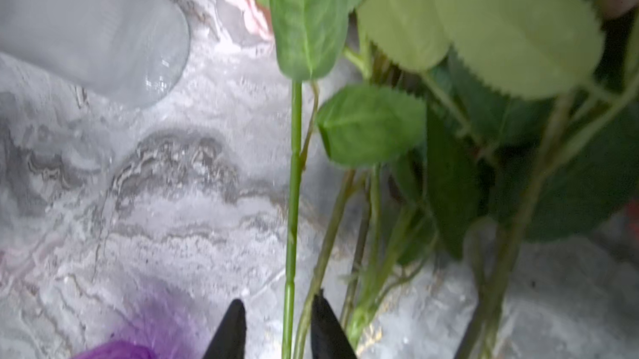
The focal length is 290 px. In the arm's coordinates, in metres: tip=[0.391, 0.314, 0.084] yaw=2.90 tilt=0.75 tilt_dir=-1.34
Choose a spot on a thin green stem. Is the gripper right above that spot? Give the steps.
Thin green stem: pixel (559, 118)
Going straight down, the gripper lands at: (325, 273)
Offset right in the picture ≈ 0.084 m
Offset up in the picture ≈ 0.055 m
Picture right, in the arm's axes = (cos(yaw), sin(yaw)) = (cos(2.90), sin(2.90)) = (-0.971, 0.239)
Picture up, in the arm's axes = (-sin(yaw), cos(yaw)) = (-0.239, -0.971)
Move = offset right × picture right + offset up × picture up = 0.084 × (-0.971, 0.239) + 0.055 × (-0.239, -0.971) = (-0.095, -0.033) m
Target = tip + move = (0.391, 0.314) + (-0.095, -0.033) = (0.296, 0.281) m
Length of the move = √((-0.095)² + (-0.033)²) = 0.101 m
Lined up (within 0.02 m)? 0.101 ≥ 0.02, so no
